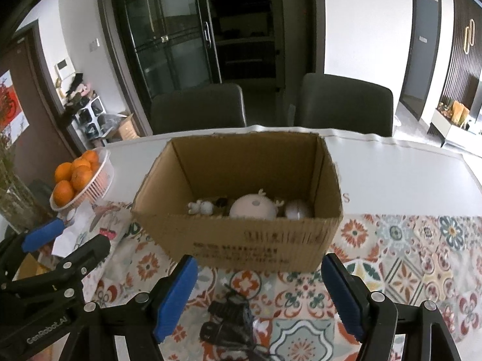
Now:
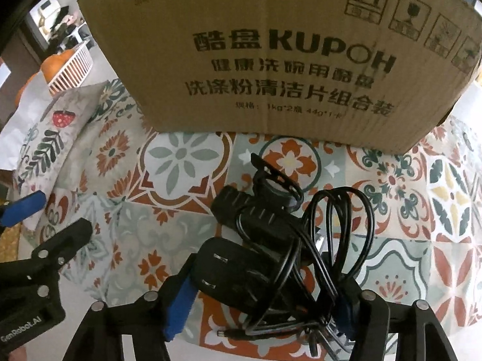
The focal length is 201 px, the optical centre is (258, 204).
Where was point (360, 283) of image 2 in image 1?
[281, 342]
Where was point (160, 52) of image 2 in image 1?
[179, 243]
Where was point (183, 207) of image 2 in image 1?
[193, 304]
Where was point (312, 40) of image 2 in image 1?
[239, 247]
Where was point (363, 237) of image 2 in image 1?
[283, 320]
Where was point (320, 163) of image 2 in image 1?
[261, 283]
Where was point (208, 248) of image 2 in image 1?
[206, 324]
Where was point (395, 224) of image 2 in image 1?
[305, 311]
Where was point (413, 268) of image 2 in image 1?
[319, 335]
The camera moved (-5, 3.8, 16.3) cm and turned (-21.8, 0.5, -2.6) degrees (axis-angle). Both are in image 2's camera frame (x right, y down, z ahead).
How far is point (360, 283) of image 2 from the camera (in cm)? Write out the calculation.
In image 1: (281, 342)
Lens distortion: too large to triangulate
Depth ~ 12.3 cm
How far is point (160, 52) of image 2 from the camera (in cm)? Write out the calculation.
In image 1: (179, 243)
Lens distortion: too large to triangulate
Depth ~ 7.7 cm
